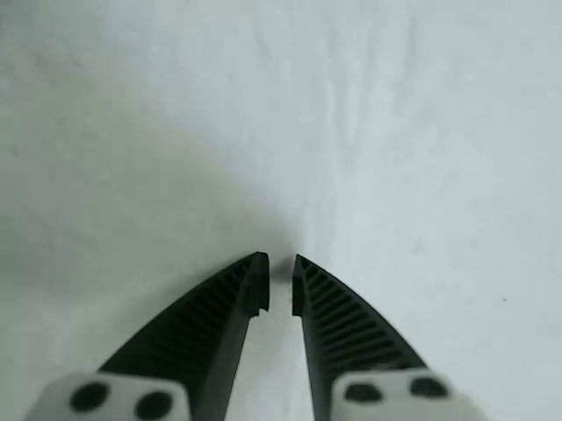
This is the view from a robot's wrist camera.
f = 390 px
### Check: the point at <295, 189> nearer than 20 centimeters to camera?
yep

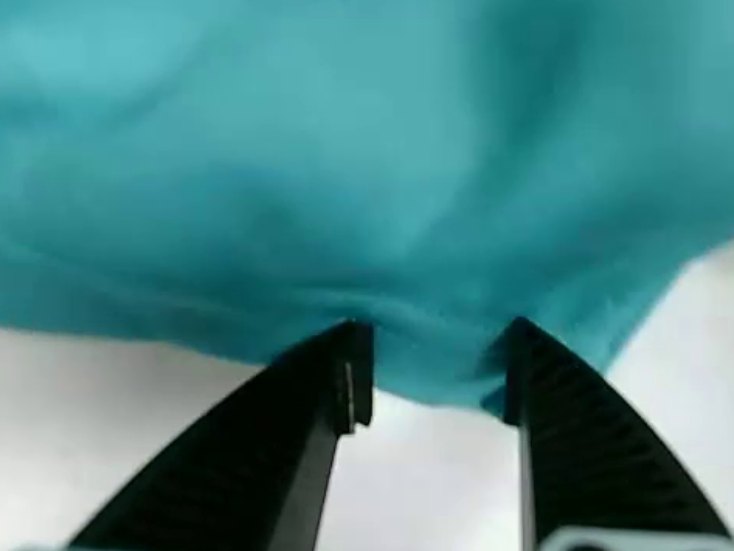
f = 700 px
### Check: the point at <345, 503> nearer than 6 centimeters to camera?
nope

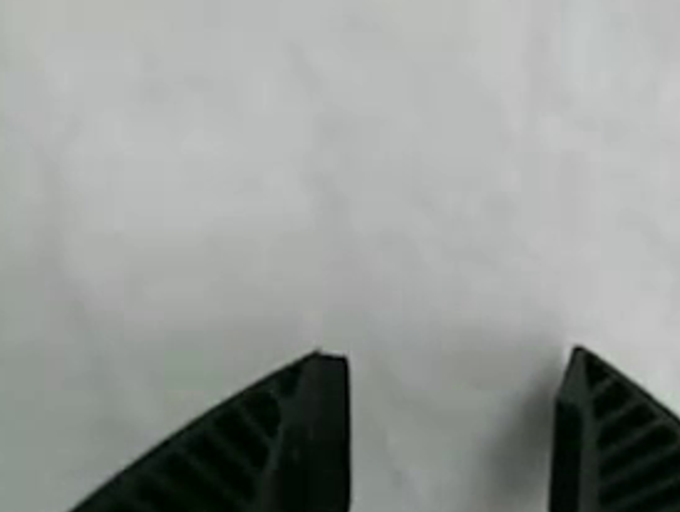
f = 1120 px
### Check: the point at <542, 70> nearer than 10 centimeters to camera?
nope

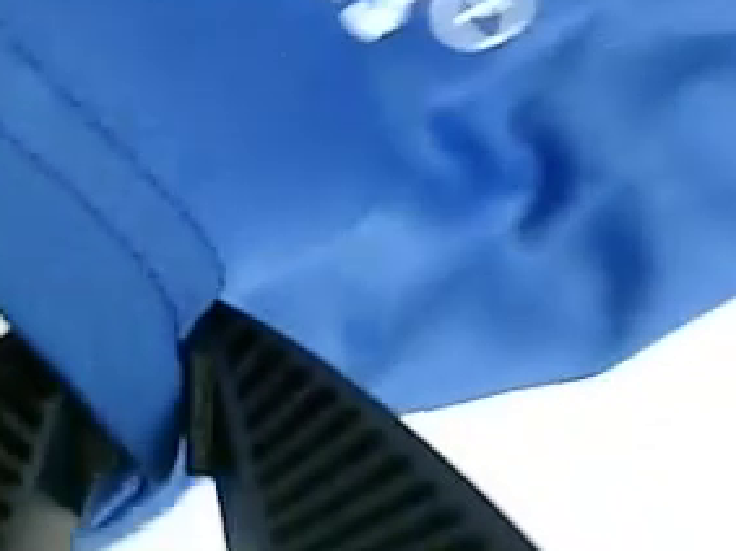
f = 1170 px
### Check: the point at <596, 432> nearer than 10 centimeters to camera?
nope

